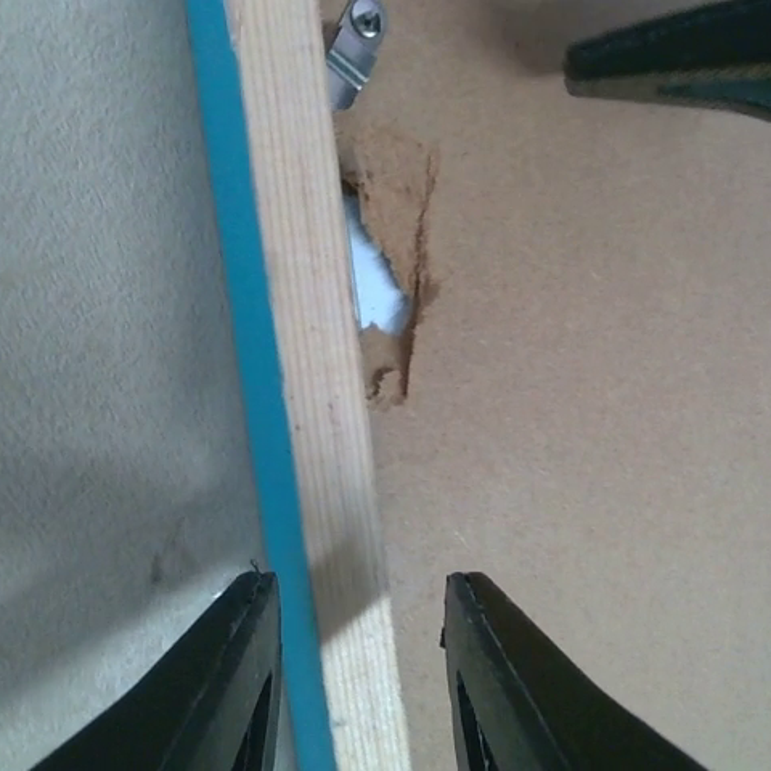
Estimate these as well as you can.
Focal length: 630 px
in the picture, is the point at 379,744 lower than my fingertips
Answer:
yes
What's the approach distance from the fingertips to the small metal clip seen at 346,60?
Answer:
5.2 cm
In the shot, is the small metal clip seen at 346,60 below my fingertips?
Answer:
no
